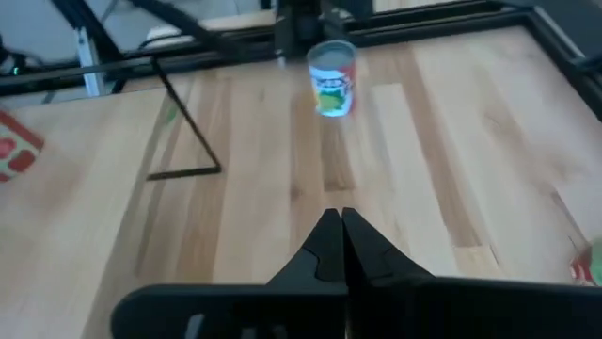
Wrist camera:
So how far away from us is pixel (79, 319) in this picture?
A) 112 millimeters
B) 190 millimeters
B) 190 millimeters
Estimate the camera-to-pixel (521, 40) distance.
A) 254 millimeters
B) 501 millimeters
B) 501 millimeters
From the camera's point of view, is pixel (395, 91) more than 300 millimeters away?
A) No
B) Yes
B) Yes
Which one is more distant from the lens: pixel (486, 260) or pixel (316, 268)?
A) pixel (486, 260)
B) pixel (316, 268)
A) pixel (486, 260)
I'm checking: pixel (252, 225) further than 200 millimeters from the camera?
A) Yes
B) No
A) Yes
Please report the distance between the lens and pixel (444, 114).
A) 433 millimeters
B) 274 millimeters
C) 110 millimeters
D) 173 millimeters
A) 433 millimeters
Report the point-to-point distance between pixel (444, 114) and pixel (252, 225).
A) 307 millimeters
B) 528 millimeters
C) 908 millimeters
A) 307 millimeters
